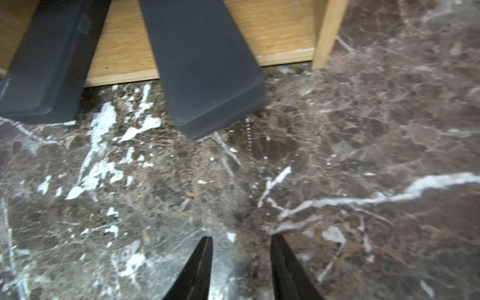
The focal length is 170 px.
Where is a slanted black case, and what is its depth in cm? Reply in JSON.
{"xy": [205, 70], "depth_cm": 12.1}
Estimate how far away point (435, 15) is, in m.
0.140
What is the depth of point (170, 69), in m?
0.128
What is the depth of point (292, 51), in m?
0.137
